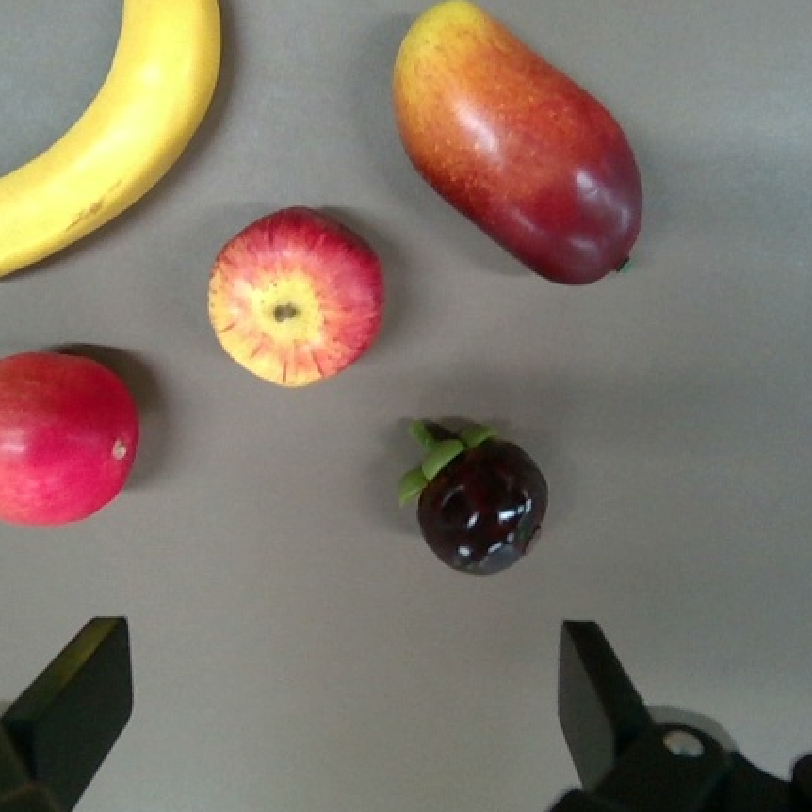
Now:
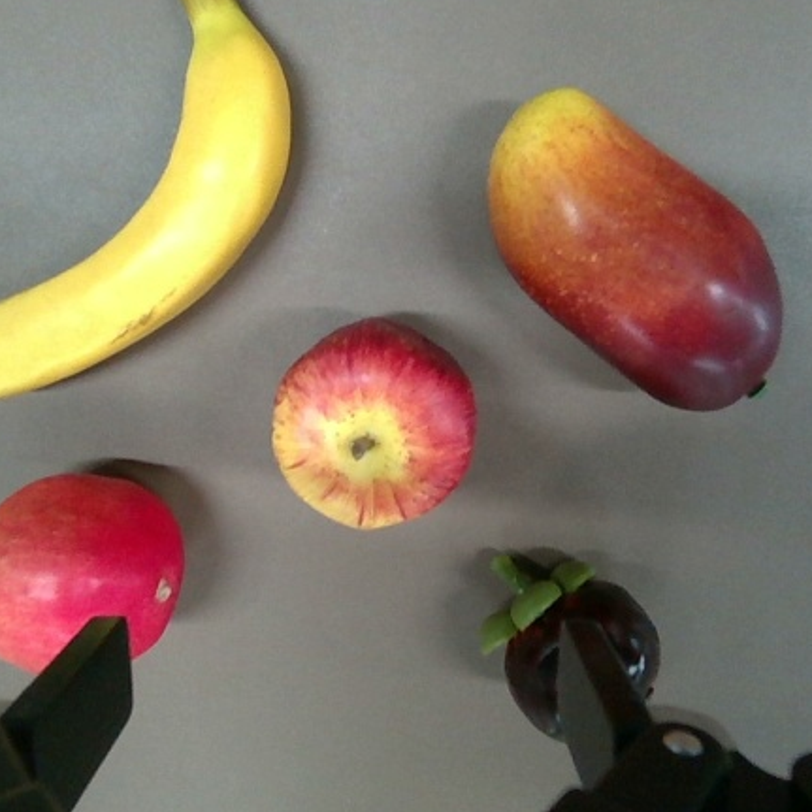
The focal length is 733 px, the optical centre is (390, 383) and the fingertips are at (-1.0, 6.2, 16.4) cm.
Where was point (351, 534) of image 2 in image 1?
[277, 390]
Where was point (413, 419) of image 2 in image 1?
[325, 286]
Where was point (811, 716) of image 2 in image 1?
[684, 559]
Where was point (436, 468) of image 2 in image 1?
[346, 329]
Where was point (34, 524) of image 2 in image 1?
[4, 389]
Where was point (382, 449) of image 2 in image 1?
[302, 315]
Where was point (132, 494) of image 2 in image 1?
[90, 368]
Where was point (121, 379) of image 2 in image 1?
[77, 269]
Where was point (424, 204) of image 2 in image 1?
[343, 108]
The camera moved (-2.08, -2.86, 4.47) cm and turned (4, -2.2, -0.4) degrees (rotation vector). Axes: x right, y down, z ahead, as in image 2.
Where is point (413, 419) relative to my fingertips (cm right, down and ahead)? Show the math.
Match in image 1: (325, 286)
Lens distortion: small
With the camera's turn undone = (325, 286) rotated by (-4, 2.2, 0.4) degrees = (354, 338)
Disparity in y = 338 - 419 = -81 px
Pixels from centre = 338 - 383 = -45 px
Depth = (focal length * move down - pixels from centre * move ahead) / disparity = (733 * (-2.86) - (-45) * 4.47) / (-81) = (-2096.38 - (-201.15)) / (-81) = -1895.23 / (-81) = 23.4 cm
Right of the camera = (x - centre x) * depth / focal length = (413 - 390) * 23.4 / 733 = 0.7 cm
Down from the camera = (y - centre y) * depth / focal length = (419 - 383) * 23.4 / 733 = 1.1 cm
From the fingertips = (right, down, depth) - fingertips = (0.7, 1.1, 23.4) - (-1.0, 6.2, 16.4) = (1.7, -5.1, 7.0) cm
Between the fingers? no
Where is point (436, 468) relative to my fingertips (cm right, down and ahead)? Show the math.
Match in image 1: (346, 329)
Lens distortion: small
With the camera's turn undone = (346, 329) rotated by (-4, 2.2, 0.4) degrees = (374, 380)
Disparity in y = 380 - 468 = -88 px
Pixels from centre = 380 - 383 = -3 px
Depth = (focal length * move down - pixels from centre * move ahead) / disparity = (733 * (-2.86) - (-3) * 4.47) / (-88) = (-2096.38 - (-13.41)) / (-88) = -2082.97 / (-88) = 23.7 cm
Right of the camera = (x - centre x) * depth / focal length = (436 - 390) * 23.7 / 733 = 1.5 cm
Down from the camera = (y - centre y) * depth / focal length = (468 - 383) * 23.7 / 733 = 2.7 cm
From the fingertips = (right, down, depth) - fingertips = (1.5, 2.7, 23.7) - (-1.0, 6.2, 16.4) = (2.5, -3.5, 7.3) cm
Between the fingers? no
